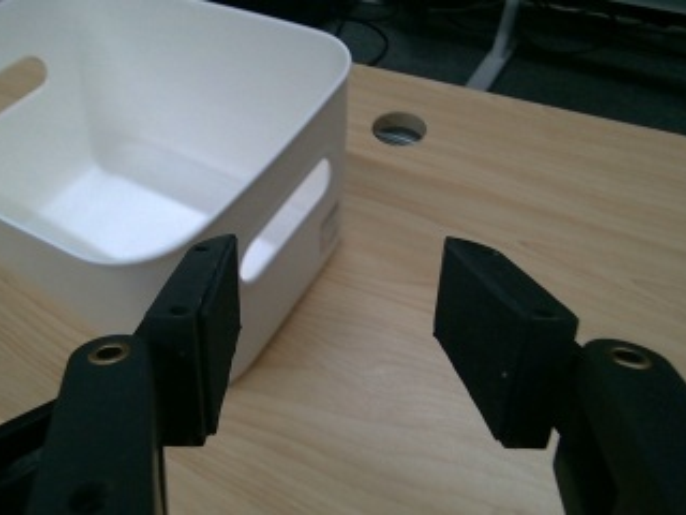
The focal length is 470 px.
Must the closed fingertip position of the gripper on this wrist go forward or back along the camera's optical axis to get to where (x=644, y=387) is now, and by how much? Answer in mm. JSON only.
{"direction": "back", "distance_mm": 47}

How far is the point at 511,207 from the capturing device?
37.7cm

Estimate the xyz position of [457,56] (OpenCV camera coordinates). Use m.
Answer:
(0.392, -0.693, 1.646)

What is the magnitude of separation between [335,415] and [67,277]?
16.6 centimetres

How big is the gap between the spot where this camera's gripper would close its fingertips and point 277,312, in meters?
0.175

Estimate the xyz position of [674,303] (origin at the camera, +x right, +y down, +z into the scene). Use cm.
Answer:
(21.7, 3.0, 32.6)

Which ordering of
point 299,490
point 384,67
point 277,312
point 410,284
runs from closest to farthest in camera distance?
point 299,490
point 277,312
point 410,284
point 384,67

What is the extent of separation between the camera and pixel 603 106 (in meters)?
1.495

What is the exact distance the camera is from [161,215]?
14.54 inches

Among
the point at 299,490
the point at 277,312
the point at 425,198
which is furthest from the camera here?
the point at 425,198

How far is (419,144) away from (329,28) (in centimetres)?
155.8

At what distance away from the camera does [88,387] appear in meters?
0.059

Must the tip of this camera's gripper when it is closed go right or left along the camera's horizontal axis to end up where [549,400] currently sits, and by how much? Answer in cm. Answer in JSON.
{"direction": "right", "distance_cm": 3.5}

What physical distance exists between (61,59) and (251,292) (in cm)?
26.8

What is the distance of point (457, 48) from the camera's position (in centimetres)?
167.7

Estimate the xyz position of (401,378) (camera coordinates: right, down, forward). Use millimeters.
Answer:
(36, 75, 292)

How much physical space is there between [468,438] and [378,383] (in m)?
0.059

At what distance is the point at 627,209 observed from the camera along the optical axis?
1.231 feet

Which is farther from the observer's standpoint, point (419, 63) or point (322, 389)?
point (419, 63)

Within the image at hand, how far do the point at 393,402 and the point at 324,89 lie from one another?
193mm

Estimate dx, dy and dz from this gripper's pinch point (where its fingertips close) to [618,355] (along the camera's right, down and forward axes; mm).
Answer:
(42, 8, -39)

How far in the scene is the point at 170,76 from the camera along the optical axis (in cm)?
34.7

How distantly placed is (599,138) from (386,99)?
191 millimetres

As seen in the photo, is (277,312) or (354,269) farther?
(354,269)

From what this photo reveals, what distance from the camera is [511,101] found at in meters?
0.459

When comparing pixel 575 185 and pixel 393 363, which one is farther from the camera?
pixel 575 185

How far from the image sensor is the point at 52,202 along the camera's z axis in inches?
14.61
